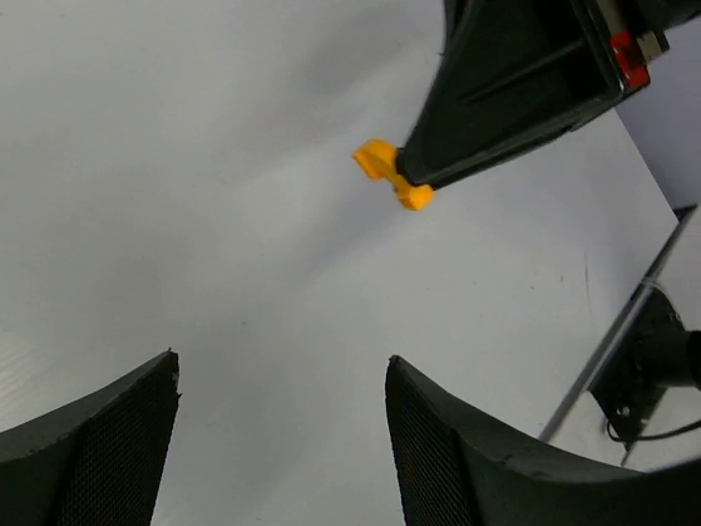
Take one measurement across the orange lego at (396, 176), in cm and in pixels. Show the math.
Physical span ≈ 3.6 cm
Opposite edges: (365, 145), (425, 205)
Apparent span = √((425 - 365)² + (205 - 145)²) = 85 px
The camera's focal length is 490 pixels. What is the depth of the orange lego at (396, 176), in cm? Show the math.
Depth = focal length × physical span / apparent span = 490 × 3.6 / 85 = 20.8 cm
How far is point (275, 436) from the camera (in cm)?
36.9
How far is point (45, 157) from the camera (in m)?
0.33
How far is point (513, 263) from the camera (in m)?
0.51
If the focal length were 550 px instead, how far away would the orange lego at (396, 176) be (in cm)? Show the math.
Depth = focal length × physical span / apparent span = 550 × 3.6 / 85 = 23.3 cm
